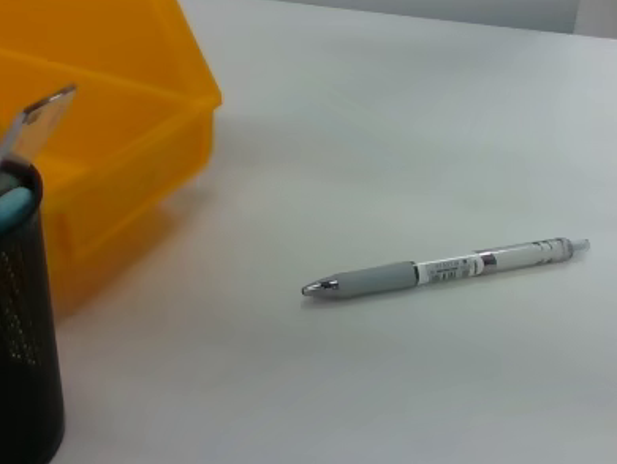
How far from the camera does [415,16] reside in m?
0.821

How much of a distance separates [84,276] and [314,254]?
113 millimetres

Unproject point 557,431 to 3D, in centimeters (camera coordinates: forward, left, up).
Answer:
(37.8, -9.7, -7.8)

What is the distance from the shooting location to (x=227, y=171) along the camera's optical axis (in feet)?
1.827

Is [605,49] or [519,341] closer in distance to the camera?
[519,341]

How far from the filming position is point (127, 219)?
446 millimetres

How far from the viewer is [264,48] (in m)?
0.729

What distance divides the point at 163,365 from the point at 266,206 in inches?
5.63

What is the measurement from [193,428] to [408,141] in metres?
0.283

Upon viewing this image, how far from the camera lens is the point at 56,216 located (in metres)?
0.392

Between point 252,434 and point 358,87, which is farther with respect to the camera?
point 358,87

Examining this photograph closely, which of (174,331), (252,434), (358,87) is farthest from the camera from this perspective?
(358,87)

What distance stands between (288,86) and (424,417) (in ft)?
1.121

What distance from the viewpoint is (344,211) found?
1.710 ft

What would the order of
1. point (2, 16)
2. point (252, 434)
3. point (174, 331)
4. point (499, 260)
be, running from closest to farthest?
point (252, 434)
point (174, 331)
point (499, 260)
point (2, 16)

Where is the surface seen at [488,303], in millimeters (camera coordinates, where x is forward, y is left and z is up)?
(451, -84, -33)

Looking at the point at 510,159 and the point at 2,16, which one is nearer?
the point at 2,16

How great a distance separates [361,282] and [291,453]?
0.109 m

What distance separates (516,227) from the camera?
0.512 metres

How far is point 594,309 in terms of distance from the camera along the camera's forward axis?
0.450 metres

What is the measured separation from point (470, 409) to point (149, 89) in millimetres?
234

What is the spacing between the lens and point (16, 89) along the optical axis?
536 mm

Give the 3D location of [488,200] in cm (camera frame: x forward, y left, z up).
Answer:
(53.7, -9.9, 1.8)
